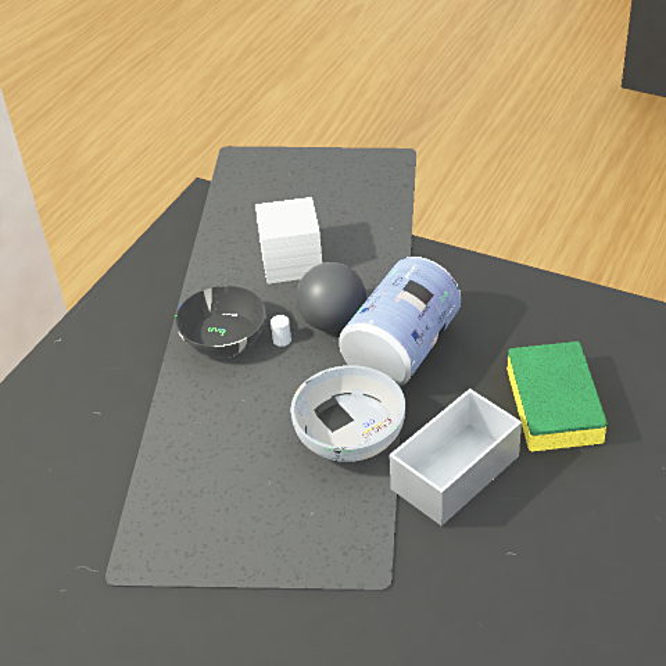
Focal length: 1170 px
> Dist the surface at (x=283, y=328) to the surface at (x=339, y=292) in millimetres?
65
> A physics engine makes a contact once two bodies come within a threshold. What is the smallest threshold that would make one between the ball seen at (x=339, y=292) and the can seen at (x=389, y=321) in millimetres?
7
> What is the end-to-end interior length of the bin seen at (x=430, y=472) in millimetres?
96
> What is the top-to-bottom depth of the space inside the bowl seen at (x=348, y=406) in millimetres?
30
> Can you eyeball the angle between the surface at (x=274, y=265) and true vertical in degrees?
0
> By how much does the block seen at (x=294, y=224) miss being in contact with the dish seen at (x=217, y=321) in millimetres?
44
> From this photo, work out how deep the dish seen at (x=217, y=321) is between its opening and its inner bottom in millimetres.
25
